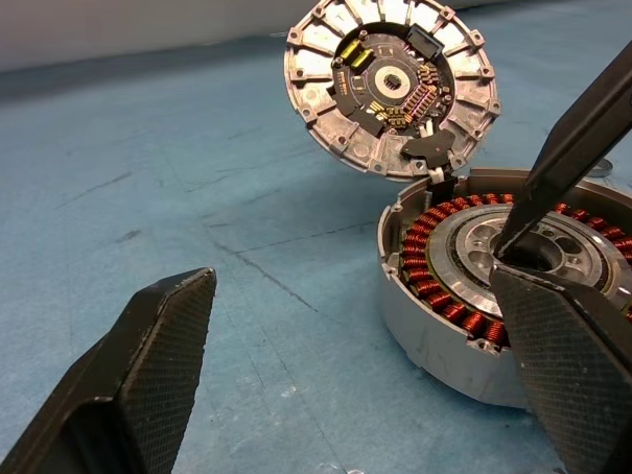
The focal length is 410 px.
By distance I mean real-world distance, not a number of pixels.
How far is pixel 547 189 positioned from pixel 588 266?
0.04m

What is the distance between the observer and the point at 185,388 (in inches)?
3.25

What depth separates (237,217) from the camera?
212mm

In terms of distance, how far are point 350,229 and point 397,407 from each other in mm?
93

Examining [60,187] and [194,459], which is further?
[60,187]

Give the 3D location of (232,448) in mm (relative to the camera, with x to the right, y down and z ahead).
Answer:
(-24, 61, 116)

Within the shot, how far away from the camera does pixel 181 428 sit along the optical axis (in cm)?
8.1

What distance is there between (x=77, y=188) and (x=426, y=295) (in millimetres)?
222

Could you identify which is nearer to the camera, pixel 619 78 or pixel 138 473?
pixel 138 473

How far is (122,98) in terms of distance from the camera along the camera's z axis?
14.96 inches

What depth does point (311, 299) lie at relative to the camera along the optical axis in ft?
0.53

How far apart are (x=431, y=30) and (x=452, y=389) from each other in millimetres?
148

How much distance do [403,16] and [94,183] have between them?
0.658 feet

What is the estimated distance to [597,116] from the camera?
9.7 centimetres

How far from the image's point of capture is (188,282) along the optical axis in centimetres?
8.8

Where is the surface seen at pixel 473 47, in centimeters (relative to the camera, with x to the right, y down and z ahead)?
(6.9, -8.3, 17.9)

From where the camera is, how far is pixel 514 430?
0.376 feet

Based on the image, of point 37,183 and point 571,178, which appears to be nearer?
point 571,178

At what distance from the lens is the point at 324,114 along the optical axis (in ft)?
0.53

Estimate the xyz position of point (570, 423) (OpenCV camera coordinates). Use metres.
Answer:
(0.044, 0.033, 0.069)

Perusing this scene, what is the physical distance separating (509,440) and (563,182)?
0.07 meters

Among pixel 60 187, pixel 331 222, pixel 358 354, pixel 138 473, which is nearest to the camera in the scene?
pixel 138 473

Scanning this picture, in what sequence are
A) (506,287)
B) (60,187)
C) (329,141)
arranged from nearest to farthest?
1. (506,287)
2. (329,141)
3. (60,187)
